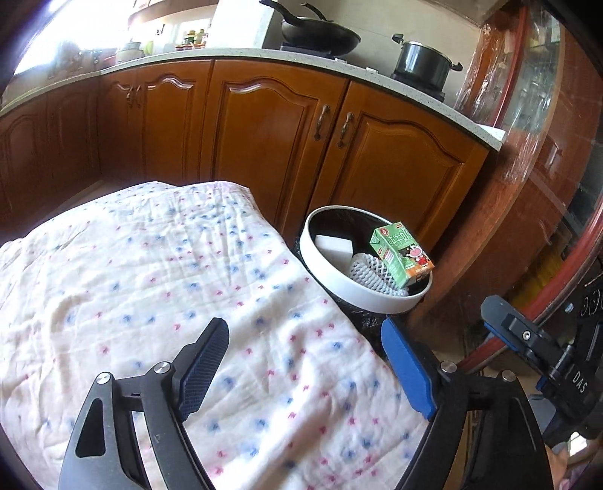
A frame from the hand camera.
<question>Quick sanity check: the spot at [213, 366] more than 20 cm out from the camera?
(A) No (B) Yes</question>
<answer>A</answer>
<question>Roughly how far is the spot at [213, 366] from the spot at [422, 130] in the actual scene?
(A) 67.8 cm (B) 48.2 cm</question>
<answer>A</answer>
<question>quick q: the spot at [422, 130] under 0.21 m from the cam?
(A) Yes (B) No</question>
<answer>B</answer>
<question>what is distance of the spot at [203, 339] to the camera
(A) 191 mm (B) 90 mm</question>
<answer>B</answer>
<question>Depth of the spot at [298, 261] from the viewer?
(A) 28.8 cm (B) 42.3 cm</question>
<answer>A</answer>
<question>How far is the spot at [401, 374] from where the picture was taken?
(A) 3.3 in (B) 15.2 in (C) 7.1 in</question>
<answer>A</answer>
